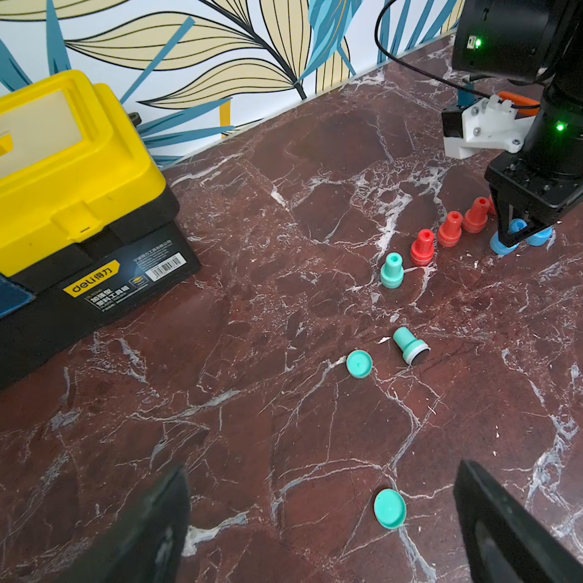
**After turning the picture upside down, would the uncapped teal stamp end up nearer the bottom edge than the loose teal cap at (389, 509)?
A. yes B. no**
A

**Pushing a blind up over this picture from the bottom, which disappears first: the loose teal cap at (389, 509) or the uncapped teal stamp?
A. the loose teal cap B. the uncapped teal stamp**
A

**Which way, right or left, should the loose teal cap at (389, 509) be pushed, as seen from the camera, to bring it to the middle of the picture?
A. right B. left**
B

